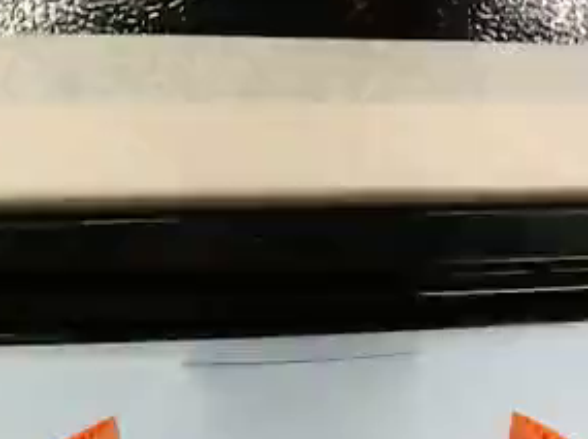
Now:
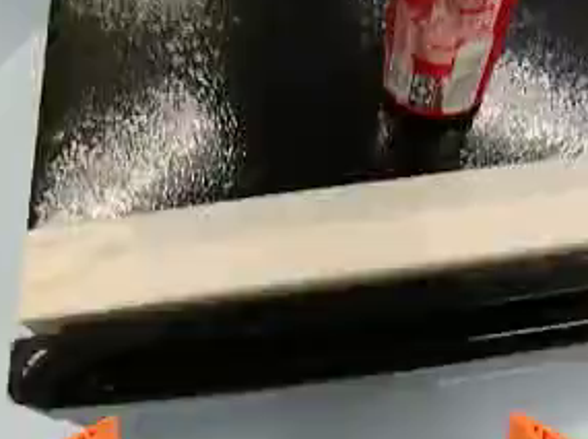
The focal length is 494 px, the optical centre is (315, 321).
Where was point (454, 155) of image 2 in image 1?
[467, 13]
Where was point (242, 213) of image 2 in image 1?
[117, 59]
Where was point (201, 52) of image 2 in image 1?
out of view
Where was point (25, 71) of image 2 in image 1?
out of view
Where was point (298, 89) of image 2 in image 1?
out of view
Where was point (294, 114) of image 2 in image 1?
out of view
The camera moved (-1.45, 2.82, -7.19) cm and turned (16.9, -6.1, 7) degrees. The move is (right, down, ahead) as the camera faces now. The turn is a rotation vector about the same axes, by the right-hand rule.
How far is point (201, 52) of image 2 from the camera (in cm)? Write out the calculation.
In image 1: out of view, so can't triangulate
Depth by eye ≈ 28.7 cm
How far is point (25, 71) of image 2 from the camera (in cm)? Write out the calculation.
In image 1: out of view, so can't triangulate
Depth by eye ≈ 140.2 cm
